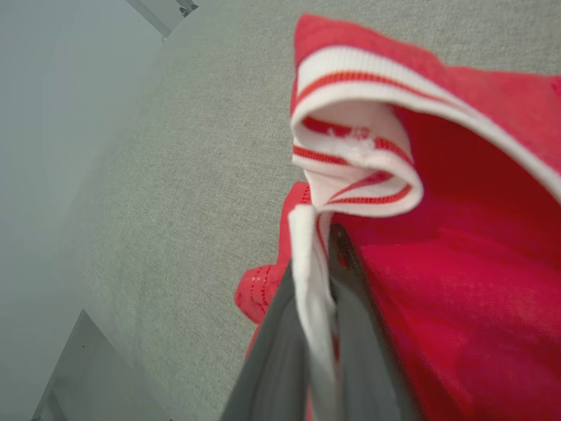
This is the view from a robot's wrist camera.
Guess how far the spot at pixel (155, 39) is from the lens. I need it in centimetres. approx. 89.3 centimetres
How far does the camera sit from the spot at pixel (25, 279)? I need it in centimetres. approx. 67.1 centimetres
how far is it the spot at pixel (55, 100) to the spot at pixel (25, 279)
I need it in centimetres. approx. 43.3 centimetres
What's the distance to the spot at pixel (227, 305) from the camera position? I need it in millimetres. approx. 189 millimetres
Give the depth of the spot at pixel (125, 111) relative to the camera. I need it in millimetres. approx. 439 millimetres
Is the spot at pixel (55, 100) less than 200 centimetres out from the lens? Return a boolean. true
